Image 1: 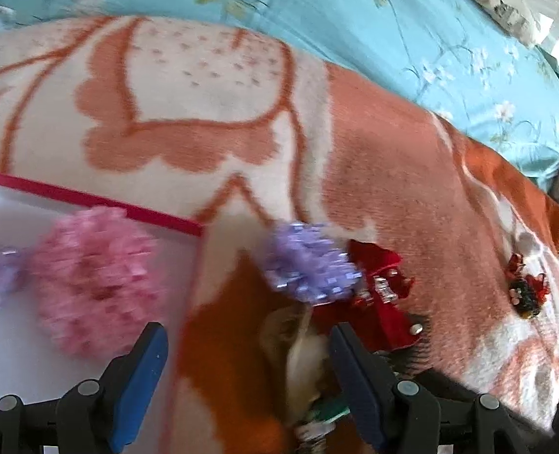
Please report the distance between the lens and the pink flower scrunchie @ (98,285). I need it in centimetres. 14.5 centimeters
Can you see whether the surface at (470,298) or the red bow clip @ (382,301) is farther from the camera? The surface at (470,298)
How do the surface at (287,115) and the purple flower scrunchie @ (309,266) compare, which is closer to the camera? The purple flower scrunchie @ (309,266)
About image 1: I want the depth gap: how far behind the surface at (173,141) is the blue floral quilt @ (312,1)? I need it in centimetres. 4.9 centimeters
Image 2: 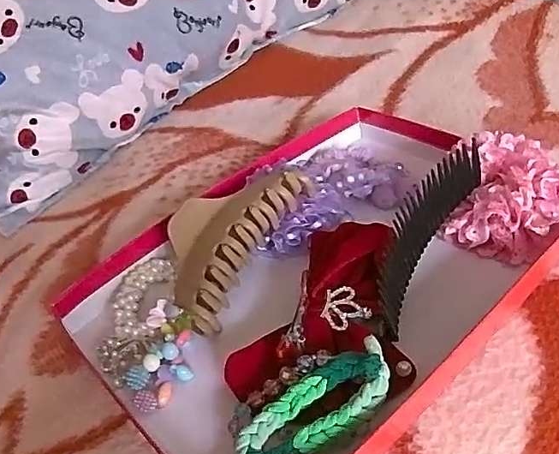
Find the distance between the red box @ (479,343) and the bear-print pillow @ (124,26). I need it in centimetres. 44.1 centimeters
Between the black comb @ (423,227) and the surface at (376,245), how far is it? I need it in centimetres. 3.0 centimeters
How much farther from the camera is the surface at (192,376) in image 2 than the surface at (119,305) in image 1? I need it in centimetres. 13.0 centimeters
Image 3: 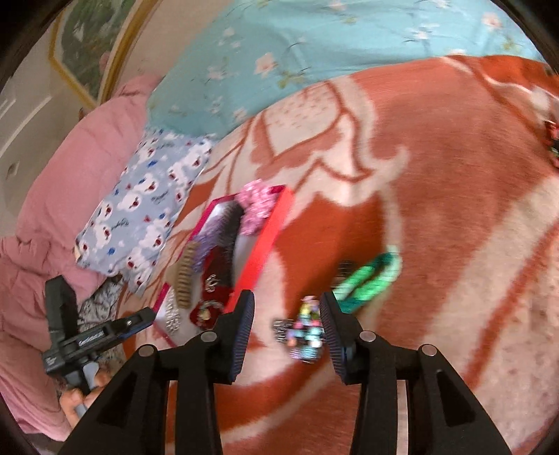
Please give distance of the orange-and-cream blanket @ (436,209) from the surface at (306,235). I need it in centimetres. 16.7 centimeters
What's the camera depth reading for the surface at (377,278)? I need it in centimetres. 17.8 centimeters
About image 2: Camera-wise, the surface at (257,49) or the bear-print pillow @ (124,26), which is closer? The bear-print pillow @ (124,26)
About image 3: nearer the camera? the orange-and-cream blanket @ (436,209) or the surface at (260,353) The orange-and-cream blanket @ (436,209)
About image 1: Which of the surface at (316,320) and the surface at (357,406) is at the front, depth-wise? The surface at (357,406)
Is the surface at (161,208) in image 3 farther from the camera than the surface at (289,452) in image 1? Yes
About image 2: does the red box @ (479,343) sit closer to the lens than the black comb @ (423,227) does Yes
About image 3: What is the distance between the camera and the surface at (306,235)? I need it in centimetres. 28.4 centimeters
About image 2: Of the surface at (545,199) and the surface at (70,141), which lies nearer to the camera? The surface at (545,199)
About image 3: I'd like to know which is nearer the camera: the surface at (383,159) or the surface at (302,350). The surface at (302,350)
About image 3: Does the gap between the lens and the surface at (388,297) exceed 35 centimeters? No
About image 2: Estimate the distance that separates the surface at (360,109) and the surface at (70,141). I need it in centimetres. 27.4 centimeters
